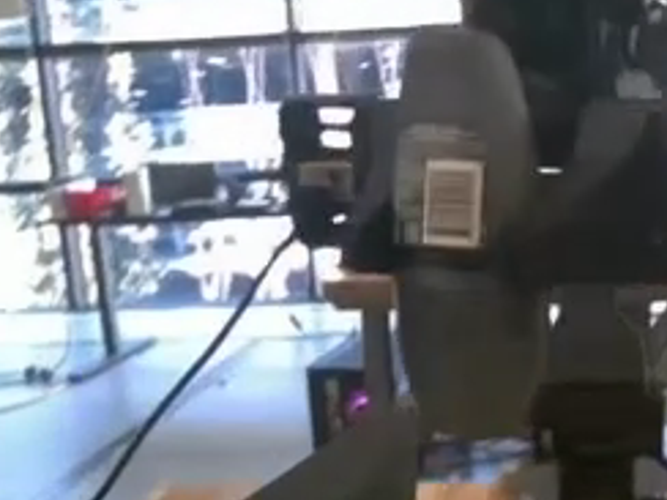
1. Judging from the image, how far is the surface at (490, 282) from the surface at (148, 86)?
Around 4.83 metres, point to point.
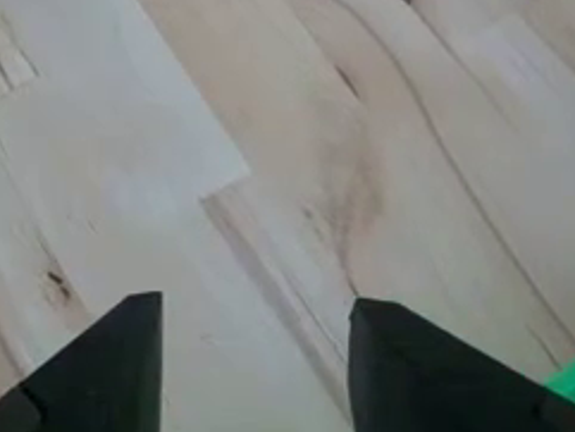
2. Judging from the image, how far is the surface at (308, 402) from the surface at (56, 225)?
Around 0.10 metres, point to point.
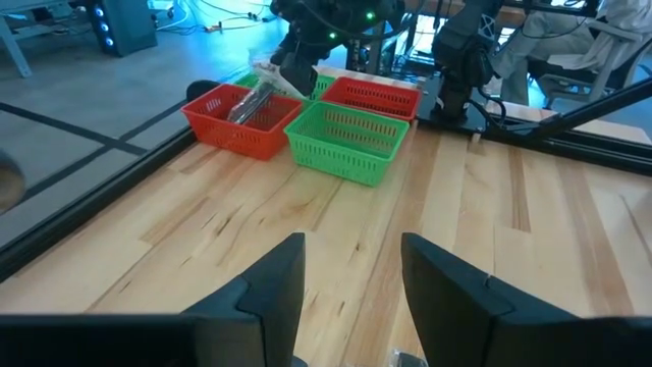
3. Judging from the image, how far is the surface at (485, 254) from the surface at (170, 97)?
Around 2.63 metres, point to point.
